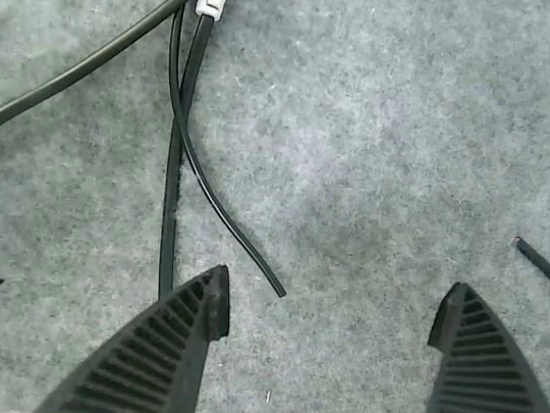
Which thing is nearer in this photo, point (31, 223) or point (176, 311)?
point (176, 311)

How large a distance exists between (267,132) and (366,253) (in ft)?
0.211

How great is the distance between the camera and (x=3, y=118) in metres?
0.165

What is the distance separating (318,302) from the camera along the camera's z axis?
0.189m

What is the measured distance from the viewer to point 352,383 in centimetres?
19.0

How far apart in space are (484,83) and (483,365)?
5.73 inches

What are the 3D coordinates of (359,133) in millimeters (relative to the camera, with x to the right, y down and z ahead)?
(35, -30, 193)

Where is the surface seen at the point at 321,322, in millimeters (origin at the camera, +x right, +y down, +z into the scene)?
(19, 47, 189)

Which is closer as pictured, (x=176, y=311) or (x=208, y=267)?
(x=176, y=311)

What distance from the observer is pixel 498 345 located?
9.8cm

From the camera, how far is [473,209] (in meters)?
0.198

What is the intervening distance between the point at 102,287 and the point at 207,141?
0.071 m

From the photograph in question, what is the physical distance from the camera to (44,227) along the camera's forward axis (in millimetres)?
176

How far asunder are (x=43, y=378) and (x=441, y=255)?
0.543ft

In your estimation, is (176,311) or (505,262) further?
(505,262)

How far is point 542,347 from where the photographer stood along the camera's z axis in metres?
0.200

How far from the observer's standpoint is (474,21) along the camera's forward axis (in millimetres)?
202

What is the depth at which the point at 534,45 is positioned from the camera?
0.205m

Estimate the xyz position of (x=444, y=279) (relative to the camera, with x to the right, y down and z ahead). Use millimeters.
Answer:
(70, 30, 196)

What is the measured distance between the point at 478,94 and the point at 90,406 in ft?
0.621

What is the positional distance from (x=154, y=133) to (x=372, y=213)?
9.5 centimetres
